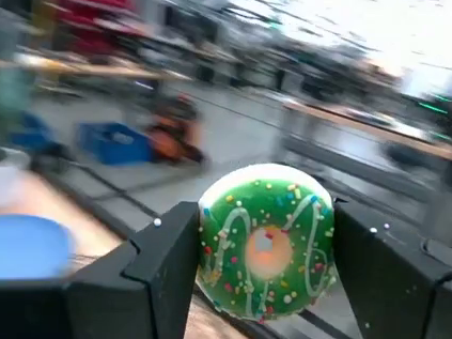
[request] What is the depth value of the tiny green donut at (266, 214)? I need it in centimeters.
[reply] Roughly 9.1cm.
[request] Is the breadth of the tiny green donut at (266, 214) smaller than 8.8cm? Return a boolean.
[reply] True
